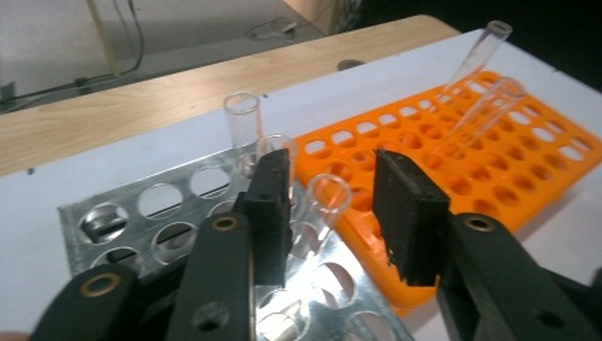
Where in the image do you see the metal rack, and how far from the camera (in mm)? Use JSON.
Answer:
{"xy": [135, 213], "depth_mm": 133}

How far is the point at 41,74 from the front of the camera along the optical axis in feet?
4.416

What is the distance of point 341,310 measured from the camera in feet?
0.386

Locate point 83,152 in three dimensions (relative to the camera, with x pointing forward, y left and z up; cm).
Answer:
(24.1, 17.1, 1.4)

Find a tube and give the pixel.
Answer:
(323, 206)

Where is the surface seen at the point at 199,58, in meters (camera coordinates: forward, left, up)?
(1.530, 0.504, 0.555)

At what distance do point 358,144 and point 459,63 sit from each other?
287 mm

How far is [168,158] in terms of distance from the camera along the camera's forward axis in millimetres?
247

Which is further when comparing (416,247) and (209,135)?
(209,135)

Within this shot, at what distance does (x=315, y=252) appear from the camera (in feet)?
0.425

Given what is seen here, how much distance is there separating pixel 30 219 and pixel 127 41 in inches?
64.44

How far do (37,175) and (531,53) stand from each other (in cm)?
122.8

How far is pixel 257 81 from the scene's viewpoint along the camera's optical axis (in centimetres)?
36.2

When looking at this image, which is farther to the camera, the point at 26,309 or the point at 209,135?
the point at 209,135

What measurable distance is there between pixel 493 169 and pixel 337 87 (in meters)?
0.180

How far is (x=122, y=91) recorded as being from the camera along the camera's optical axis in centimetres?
32.3

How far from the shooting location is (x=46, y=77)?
1.336 m

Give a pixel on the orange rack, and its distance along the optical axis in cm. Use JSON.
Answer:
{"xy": [455, 152], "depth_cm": 22.2}

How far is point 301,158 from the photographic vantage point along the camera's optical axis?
19.9 centimetres

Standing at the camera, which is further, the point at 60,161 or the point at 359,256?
the point at 60,161
